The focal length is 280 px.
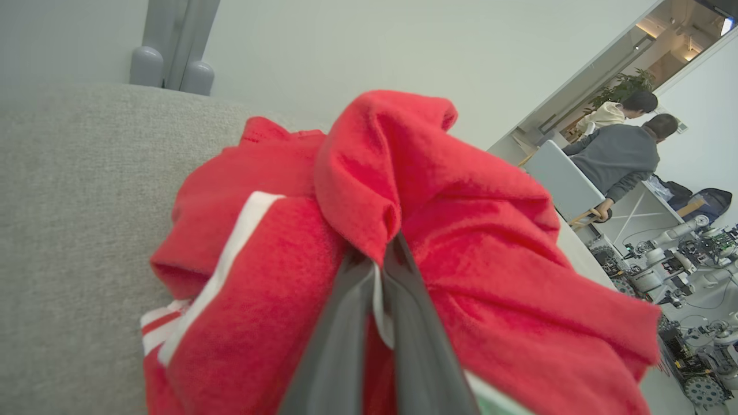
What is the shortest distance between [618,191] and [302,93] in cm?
257.0

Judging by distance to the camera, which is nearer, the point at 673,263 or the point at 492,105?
the point at 492,105

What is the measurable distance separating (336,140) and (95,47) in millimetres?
495

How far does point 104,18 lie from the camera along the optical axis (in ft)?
1.15

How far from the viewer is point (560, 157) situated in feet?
7.42

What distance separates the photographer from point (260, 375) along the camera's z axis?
79 mm

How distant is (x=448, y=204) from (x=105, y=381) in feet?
0.51

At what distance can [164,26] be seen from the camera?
1.276 feet

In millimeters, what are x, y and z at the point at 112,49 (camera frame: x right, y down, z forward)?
(-360, -220, 381)

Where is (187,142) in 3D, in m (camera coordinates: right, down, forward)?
(-0.128, -0.045, 0.200)

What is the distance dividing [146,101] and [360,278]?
23.8 centimetres

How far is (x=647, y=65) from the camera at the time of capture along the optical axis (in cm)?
313.6

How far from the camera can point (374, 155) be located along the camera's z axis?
9.7 centimetres

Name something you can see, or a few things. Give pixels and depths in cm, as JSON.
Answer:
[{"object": "seat", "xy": [68, 173], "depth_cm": 15.2}, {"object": "clothing", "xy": [461, 196], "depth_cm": 10.4}]

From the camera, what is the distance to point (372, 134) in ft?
0.32

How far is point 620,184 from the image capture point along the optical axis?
2.11m

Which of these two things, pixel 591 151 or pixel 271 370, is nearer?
pixel 271 370

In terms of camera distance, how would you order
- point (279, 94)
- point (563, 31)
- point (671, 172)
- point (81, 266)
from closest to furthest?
point (81, 266)
point (279, 94)
point (563, 31)
point (671, 172)
